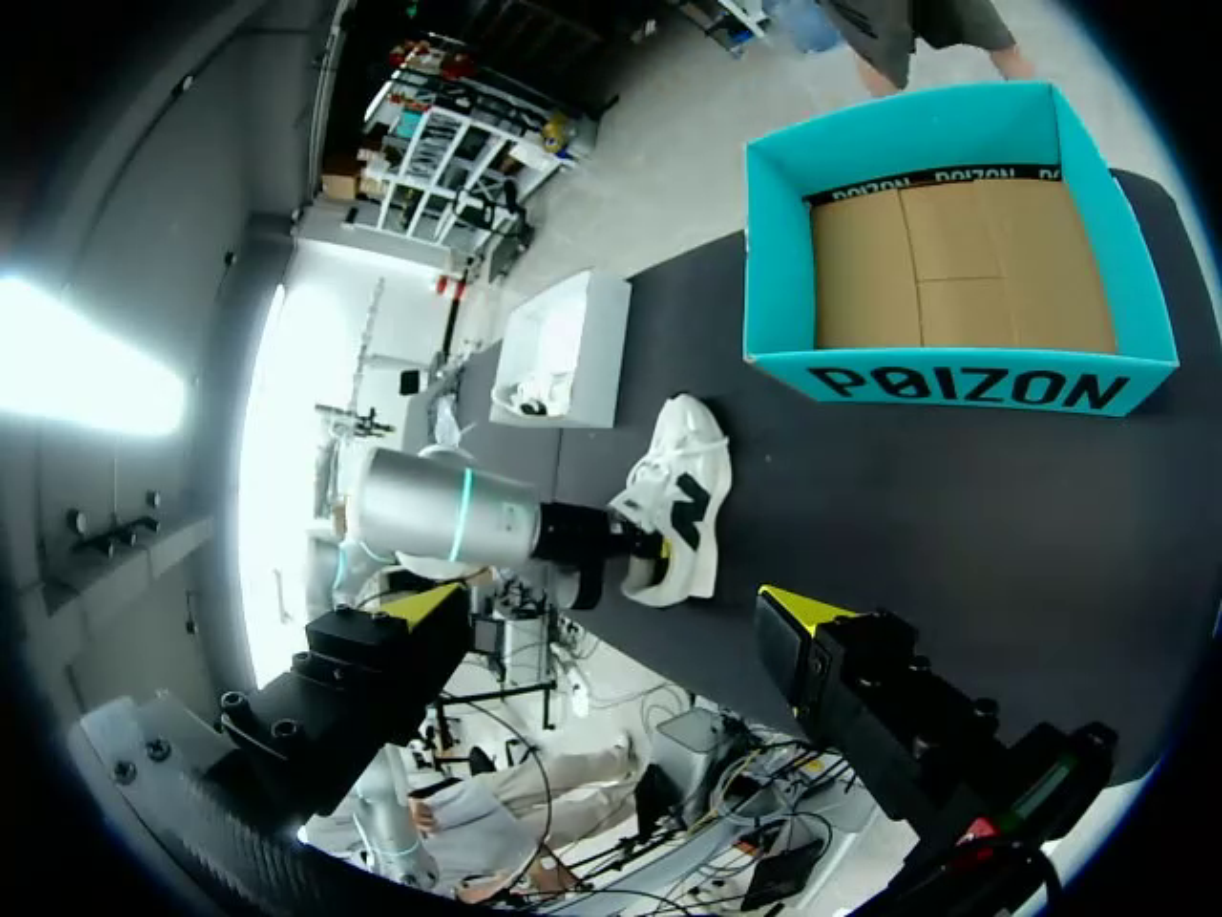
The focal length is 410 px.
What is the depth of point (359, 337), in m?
4.15
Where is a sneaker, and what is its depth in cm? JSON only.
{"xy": [676, 488], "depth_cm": 50.2}
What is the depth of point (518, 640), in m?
2.04
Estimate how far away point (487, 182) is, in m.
3.69
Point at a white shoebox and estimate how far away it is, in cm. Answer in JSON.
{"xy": [562, 335], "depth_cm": 90.9}
